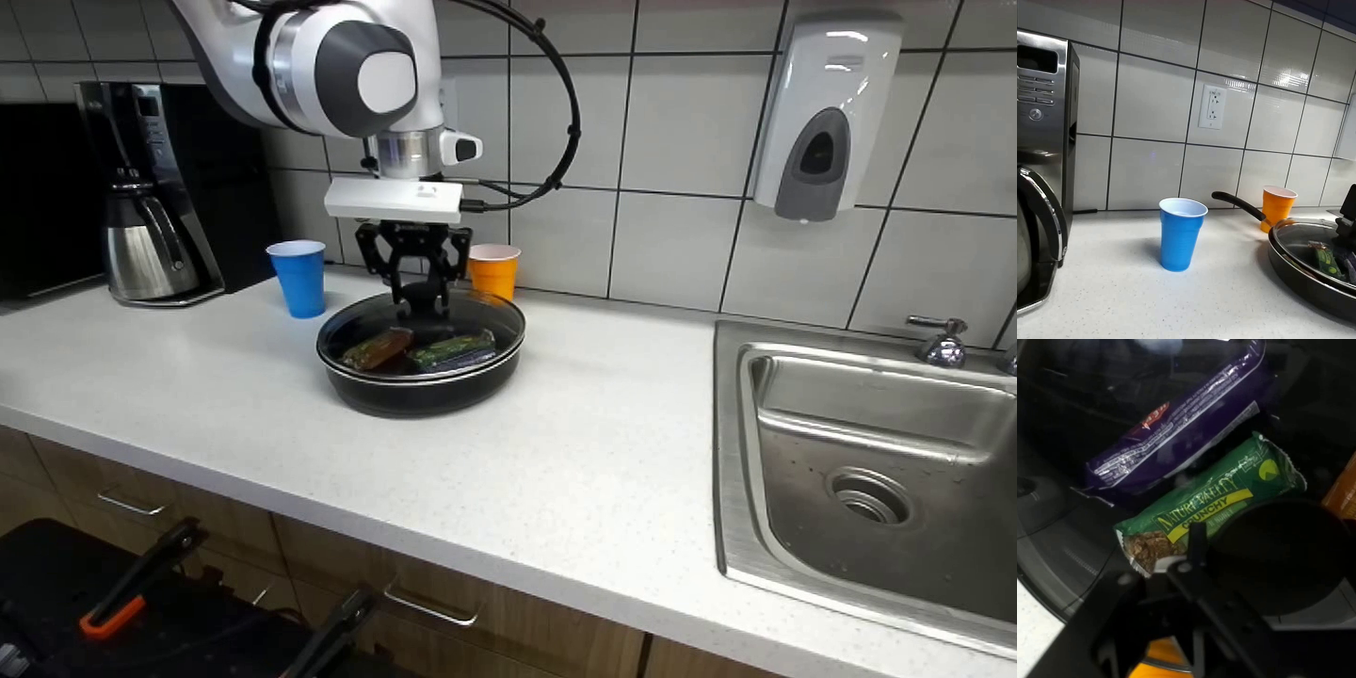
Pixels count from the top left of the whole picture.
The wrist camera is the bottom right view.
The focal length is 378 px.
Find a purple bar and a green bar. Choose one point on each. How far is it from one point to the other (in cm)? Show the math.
Purple bar: at (1175, 427), depth ≈ 21.8 cm
Green bar: at (1216, 495), depth ≈ 24.4 cm
Difference in the image plane ≈ 4.5 cm
Depth difference = 24.4 - 21.8 = 2.6 cm
Total distance = √(difference in the image plane² + depth difference²) = √(4.5² + 2.6²) = 5.2 cm
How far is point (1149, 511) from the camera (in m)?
0.258
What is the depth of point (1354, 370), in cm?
23.2
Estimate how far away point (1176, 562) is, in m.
0.126
